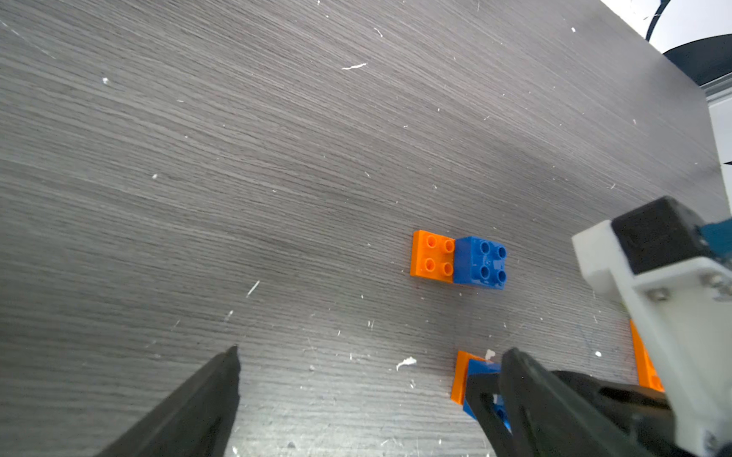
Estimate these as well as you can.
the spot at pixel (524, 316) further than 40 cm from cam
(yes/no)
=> no
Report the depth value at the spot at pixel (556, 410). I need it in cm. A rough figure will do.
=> 7 cm
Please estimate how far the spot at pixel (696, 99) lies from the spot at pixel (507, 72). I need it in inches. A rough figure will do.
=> 21 in
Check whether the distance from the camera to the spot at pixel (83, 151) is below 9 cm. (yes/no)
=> no
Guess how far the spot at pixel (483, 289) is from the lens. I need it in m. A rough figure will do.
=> 0.24 m
